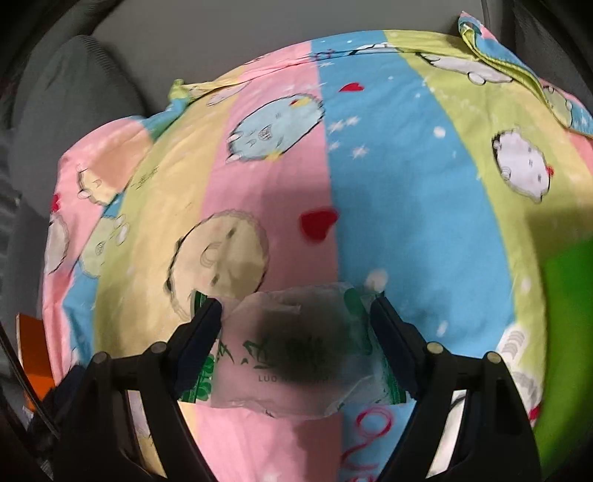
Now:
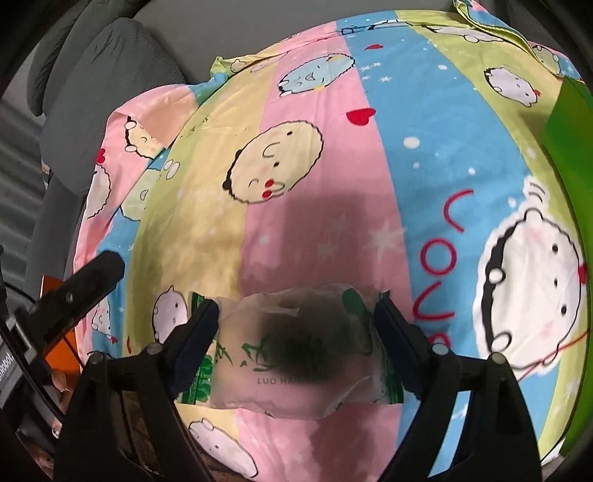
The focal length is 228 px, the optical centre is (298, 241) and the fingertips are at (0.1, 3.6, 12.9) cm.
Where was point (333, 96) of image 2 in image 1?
[287, 176]
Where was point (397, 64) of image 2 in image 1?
[379, 124]
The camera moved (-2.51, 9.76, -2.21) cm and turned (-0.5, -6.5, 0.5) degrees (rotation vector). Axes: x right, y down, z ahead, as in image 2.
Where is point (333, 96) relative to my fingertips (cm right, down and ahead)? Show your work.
In image 1: (287, 176)
Lens distortion: too large to triangulate
Depth by eye ≈ 19.9 cm
Right of the camera ≈ 3.6 cm
Down from the camera ≈ -15.1 cm
Offset = (right, down, depth) − fingertips = (3.6, -15.1, 19.9) − (0.1, 3.6, 12.9) = (3.5, -18.7, 7.0) cm
Between the fingers? no
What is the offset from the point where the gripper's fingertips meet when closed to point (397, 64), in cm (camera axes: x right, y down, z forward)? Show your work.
In image 1: (379, 124)
Lens distortion: too large to triangulate
Depth by eye ≈ 18.1 cm
Right of the camera ≈ 11.3 cm
Down from the camera ≈ -20.1 cm
Offset = (right, down, depth) − fingertips = (11.3, -20.1, 18.1) − (0.1, 3.6, 12.9) = (11.2, -23.7, 5.2) cm
Between the fingers? no
